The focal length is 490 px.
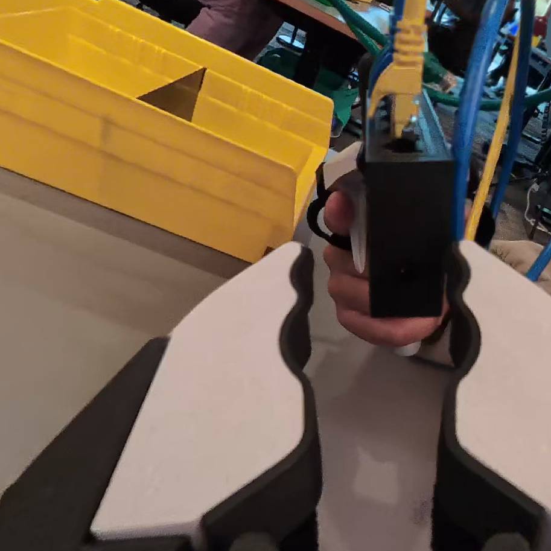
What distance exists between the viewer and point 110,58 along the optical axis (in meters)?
0.565

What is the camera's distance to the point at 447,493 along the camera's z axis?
7.1 cm

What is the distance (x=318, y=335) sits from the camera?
15.19 inches

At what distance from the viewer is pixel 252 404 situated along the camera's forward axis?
81mm

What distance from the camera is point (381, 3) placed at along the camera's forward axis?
2520 mm

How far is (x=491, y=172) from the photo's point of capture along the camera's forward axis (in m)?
0.212

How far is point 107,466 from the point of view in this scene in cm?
7.6

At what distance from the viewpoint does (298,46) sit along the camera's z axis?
3.949 m

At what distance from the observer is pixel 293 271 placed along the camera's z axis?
0.113 metres
